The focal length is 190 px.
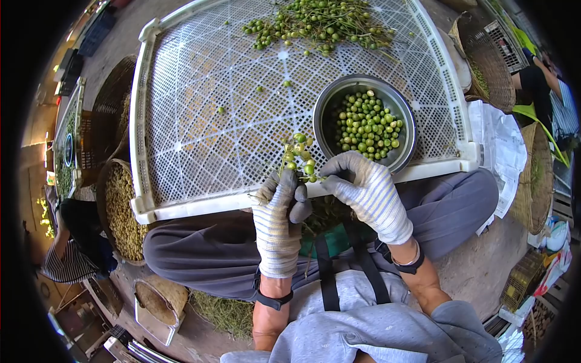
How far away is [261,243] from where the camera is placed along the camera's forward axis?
0.234m

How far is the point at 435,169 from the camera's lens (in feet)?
0.978

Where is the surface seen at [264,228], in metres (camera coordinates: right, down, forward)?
(-0.049, 0.051, 0.233)

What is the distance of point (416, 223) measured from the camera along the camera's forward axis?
0.346 m

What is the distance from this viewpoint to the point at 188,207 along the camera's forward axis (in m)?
0.315

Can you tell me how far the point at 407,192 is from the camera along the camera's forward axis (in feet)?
1.567

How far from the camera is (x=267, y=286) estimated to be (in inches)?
10.36

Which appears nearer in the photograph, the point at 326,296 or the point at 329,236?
the point at 326,296

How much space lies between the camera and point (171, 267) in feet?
0.897

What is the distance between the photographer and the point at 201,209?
31.3 centimetres

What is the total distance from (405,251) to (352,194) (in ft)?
0.439

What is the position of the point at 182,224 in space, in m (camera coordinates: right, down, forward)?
(-0.255, 0.076, 0.332)

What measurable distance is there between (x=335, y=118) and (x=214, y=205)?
271 mm

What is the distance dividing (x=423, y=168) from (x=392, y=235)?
0.174 metres

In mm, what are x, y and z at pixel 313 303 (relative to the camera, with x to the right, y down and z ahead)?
(23, 226, 316)

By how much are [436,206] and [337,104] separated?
296mm

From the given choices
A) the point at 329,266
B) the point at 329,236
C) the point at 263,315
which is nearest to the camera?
the point at 263,315

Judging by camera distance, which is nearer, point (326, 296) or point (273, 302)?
point (273, 302)

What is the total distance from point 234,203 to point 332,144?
0.204 metres

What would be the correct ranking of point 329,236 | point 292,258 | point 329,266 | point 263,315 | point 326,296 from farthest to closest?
point 329,236, point 329,266, point 326,296, point 263,315, point 292,258

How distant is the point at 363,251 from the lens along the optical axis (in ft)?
1.309

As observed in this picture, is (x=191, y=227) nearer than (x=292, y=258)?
No

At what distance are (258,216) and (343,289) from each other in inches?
8.84
